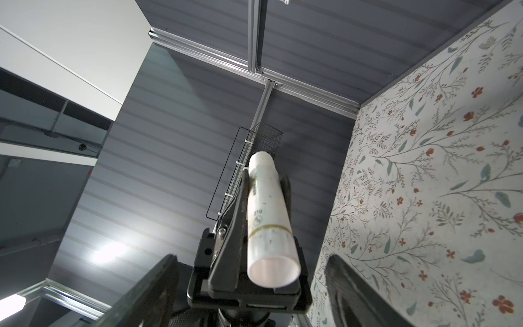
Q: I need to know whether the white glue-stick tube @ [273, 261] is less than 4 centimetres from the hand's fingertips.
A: Yep.
